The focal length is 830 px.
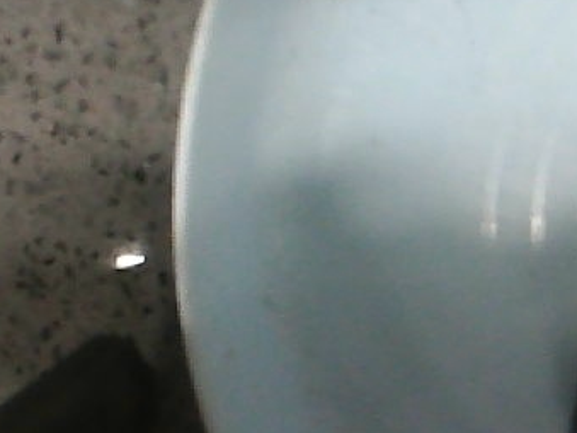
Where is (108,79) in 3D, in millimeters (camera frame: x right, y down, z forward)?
(-26, -20, 124)

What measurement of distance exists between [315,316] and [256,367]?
1.2 centimetres

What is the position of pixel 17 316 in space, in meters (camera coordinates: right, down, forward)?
(-0.041, 0.015, 0.131)

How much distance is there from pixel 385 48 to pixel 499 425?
0.192 ft

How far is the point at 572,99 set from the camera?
0.12m

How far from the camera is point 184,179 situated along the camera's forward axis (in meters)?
0.12

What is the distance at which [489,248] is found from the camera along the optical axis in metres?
0.12

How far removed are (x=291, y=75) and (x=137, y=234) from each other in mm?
33

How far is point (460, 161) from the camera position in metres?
0.12

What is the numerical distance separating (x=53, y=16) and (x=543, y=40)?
0.229ft

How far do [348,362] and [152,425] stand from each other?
31mm

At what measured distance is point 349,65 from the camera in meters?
0.12

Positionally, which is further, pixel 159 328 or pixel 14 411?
pixel 159 328

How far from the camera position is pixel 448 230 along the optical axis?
0.12 m

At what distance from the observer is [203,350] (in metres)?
0.12

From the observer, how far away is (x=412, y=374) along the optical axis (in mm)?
124

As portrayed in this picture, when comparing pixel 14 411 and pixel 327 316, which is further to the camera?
pixel 327 316

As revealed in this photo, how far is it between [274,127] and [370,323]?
0.03 meters

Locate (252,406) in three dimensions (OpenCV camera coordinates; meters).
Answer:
(-0.005, 0.028, 0.126)

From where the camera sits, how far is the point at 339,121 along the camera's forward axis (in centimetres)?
11.9
